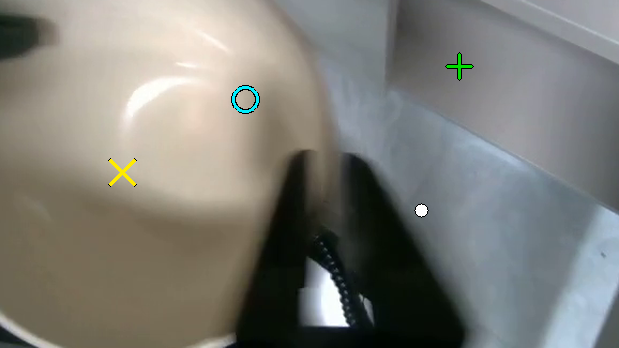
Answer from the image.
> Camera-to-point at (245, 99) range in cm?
around 16.2 cm
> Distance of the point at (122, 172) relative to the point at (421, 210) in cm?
around 52.4 cm
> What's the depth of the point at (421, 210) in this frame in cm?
around 60.8 cm
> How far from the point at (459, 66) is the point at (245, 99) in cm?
around 41.7 cm
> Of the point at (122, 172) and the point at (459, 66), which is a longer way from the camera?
the point at (459, 66)
